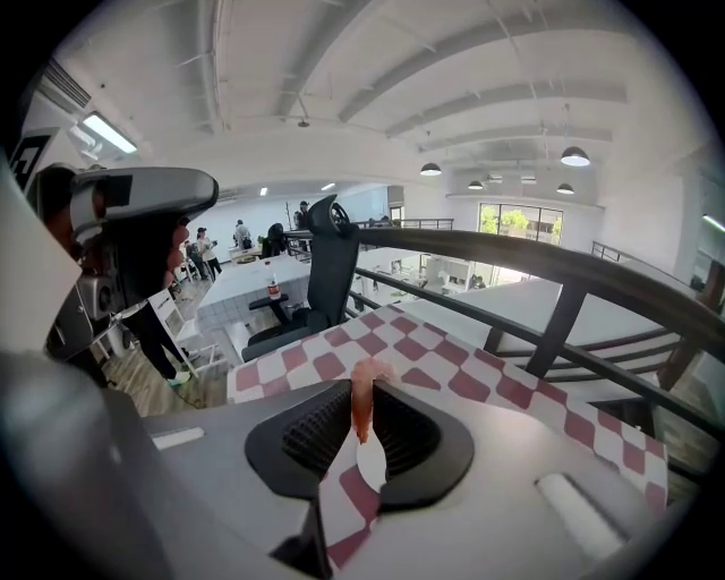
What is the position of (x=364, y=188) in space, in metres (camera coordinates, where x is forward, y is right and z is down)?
(4.870, 0.059, -3.300)

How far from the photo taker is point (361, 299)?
1.020m

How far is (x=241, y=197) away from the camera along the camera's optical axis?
369.9 centimetres

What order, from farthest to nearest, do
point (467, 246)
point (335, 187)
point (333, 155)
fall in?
point (335, 187)
point (333, 155)
point (467, 246)

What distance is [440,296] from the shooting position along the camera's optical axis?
22.50 inches

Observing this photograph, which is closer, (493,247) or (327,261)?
(493,247)

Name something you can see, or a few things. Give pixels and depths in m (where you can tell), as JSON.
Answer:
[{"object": "shrimp", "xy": [360, 392], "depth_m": 0.099}, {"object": "plate", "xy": [373, 465]}]

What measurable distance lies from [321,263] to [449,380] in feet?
2.397

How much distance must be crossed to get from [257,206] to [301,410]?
5.452 meters

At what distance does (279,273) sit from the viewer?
1198 mm

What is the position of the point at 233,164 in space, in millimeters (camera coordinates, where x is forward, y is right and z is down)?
(2496, -2611, -2628)

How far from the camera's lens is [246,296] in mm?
912

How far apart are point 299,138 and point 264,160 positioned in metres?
0.924

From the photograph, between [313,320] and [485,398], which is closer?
[485,398]

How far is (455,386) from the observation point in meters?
0.313

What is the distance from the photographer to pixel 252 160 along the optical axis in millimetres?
2643

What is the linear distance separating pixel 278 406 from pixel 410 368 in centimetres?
37.0

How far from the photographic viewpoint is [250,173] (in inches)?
108.31
